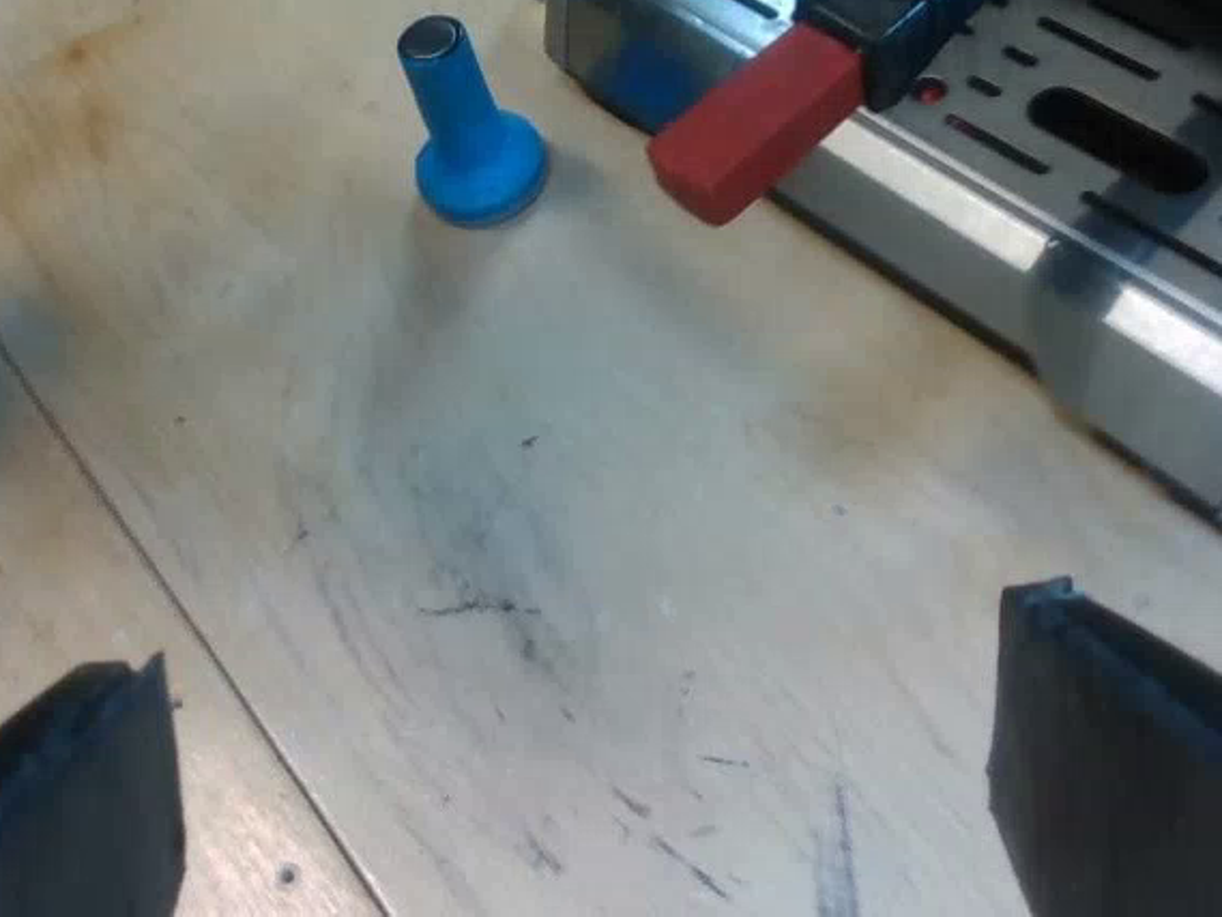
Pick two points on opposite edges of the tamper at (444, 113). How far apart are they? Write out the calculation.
Physical span ≈ 7.5 cm
Edge pixels: (398, 46), (516, 215)
Apparent span = √((516 − 398)² + (215 − 46)²) = 206 px
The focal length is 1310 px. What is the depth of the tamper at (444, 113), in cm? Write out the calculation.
Depth = focal length × physical span / apparent span = 1310 × 7.5 / 206 = 47.7 cm
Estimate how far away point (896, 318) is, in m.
0.43
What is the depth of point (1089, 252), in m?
0.36
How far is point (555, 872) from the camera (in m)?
0.36
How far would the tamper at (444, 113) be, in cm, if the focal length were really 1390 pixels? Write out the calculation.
Depth = focal length × physical span / apparent span = 1390 × 7.5 / 206 = 50.6 cm
